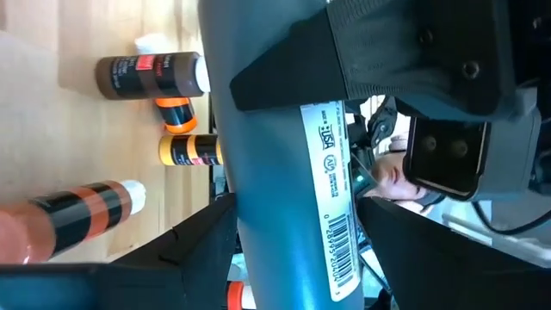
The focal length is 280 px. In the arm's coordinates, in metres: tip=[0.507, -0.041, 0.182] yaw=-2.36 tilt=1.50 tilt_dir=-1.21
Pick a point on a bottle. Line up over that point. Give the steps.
Bottle: pixel (48, 223)
Where the gripper would land: (11, 234)
Gap right in the image ≈ 0.011 m
Gap up in the image ≈ 0.013 m
Image right, in the arm's axes = (cos(yaw), sin(yaw)) = (cos(-2.36), sin(-2.36)) = (-0.710, -0.704)
Image up, in the arm's axes = (-sin(yaw), cos(yaw)) = (0.704, -0.710)
Move = gap right × image right + gap up × image up = 0.011 × (-0.710, -0.704) + 0.013 × (0.704, -0.710) = (0.001, -0.017) m
New position = tip + move = (0.507, -0.041) + (0.001, -0.017) = (0.508, -0.058) m
Length of the move = √(0.001² + (-0.017)²) = 0.017 m
Already lined up (within 0.02 m)? 0.017 < 0.02, so yes
